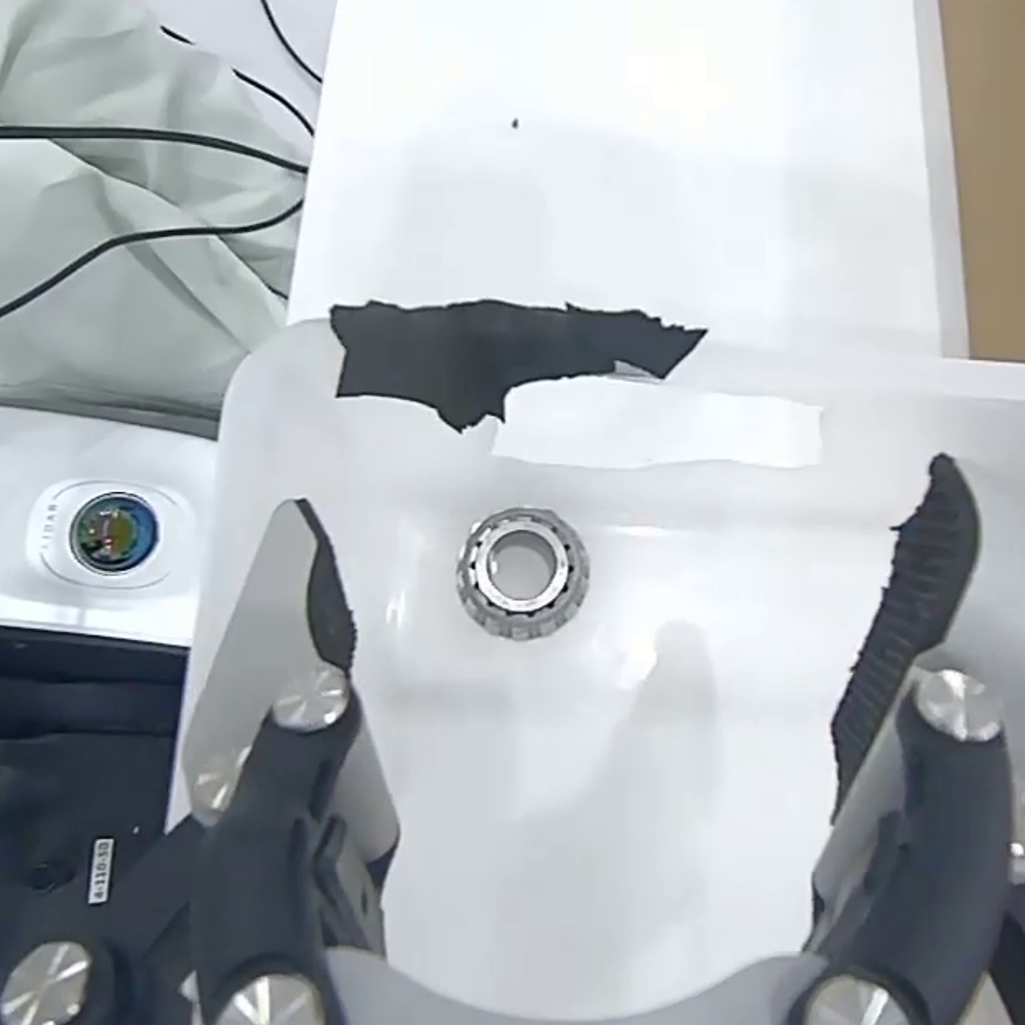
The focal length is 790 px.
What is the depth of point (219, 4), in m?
0.989
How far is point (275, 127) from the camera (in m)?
0.557
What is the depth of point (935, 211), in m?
0.262
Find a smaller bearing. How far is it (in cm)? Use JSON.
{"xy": [520, 563], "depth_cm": 22.3}
